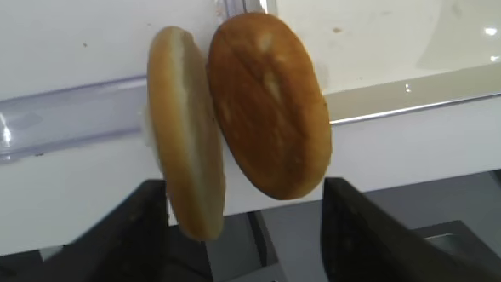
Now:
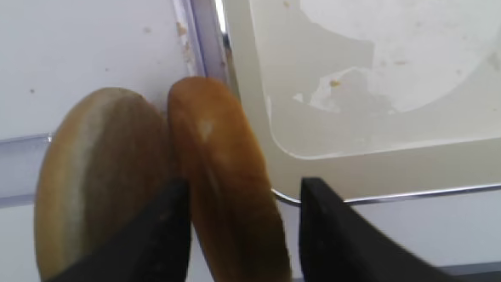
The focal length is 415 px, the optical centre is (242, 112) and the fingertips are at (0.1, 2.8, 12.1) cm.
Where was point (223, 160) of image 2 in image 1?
[283, 60]
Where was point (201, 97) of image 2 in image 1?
[256, 22]
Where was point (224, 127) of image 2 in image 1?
[280, 39]
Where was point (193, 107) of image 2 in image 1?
[251, 29]
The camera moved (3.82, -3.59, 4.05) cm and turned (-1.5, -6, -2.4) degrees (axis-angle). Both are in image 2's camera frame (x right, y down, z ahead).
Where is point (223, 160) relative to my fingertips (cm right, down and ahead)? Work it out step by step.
In image 1: (283, 60)
Lens distortion: small
Without the rotation = (283, 60) rotated by (1.5, 6, 2.4) degrees = (330, 51)
Disparity in y = 51 − 160 = -109 px
Pixels from centre = 51 − 112 = -61 px
Depth = (focal length × move down − pixels from centre × move ahead) ÷ disparity = (415 × (-3.59) − (-61) × 4.05) ÷ (-109) = (-1489.85 − (-247.05)) ÷ (-109) = -1242.8 ÷ (-109) = 11.4 cm
Right of the camera = (x − centre x) × depth ÷ focal length = (223 − 242) × 11.4 ÷ 415 = -0.5 cm
Down from the camera = (y − centre y) × depth ÷ focal length = (160 − 112) × 11.4 ÷ 415 = 1.3 cm
Offset = (right, down, depth) − fingertips = (-0.5, 1.3, 11.4) − (0.1, 2.8, 12.1) = (-0.6, -1.5, -0.7) cm
Between the fingers? maybe
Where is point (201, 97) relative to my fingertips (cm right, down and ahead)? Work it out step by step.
In image 1: (256, 22)
Lens distortion: small
Without the rotation = (256, 22) rotated by (1.5, 6, 2.4) degrees = (304, 11)
Disparity in x = 304 − 201 = 103 px
Pixels from centre = 304 − 242 = 62 px
Depth = (focal length × move right − pixels from centre × move ahead) ÷ disparity = (415 × 3.82 − 62 × 4.05) ÷ 103 = (1585.3 − 251.1) ÷ 103 = 1334.2 ÷ 103 = 13.0 cm
Right of the camera = (x − centre x) × depth ÷ focal length = (201 − 242) × 13.0 ÷ 415 = -1.3 cm
Down from the camera = (y − centre y) × depth ÷ focal length = (97 − 112) × 13.0 ÷ 415 = -0.5 cm
Offset = (right, down, depth) − fingertips = (-1.3, -0.5, 13.0) − (0.1, 2.8, 12.1) = (-1.4, -3.3, 0.9) cm
Between the fingers? no
